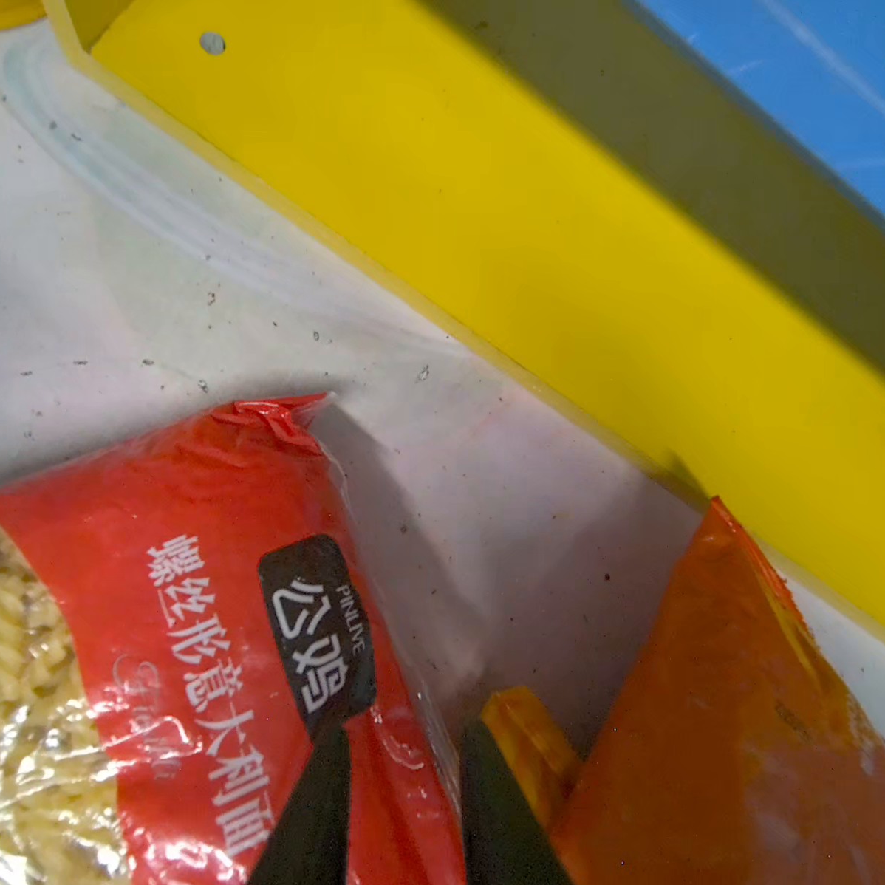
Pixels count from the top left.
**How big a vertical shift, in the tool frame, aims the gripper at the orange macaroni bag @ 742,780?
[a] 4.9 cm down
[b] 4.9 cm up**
a

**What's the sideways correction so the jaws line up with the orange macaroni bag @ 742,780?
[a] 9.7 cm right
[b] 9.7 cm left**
a

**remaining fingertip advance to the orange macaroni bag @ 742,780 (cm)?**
2.4 cm

